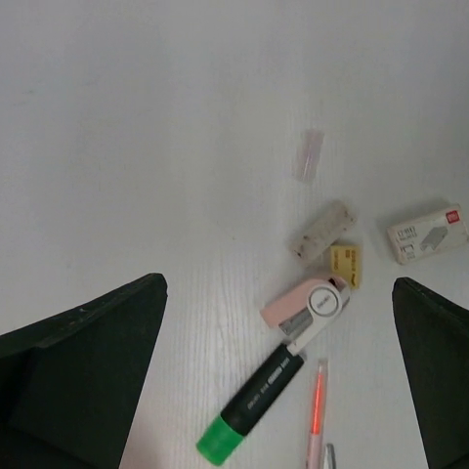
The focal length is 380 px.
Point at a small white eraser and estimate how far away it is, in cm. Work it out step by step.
Position in the image: (439, 232)
Edge pixels: (392, 247), (464, 223)
Size in pixels = √((464 − 392)² + (247 − 223)²) = 76 px
Real size ≈ 5.4 cm
Distance from the camera = focal length × real size / size in pixels = 380 × 5.4 / 76 = 27.0 cm
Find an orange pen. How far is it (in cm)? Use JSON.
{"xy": [316, 440], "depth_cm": 29.3}
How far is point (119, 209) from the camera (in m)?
0.311
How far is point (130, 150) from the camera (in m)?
0.311
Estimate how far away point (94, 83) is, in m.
0.313
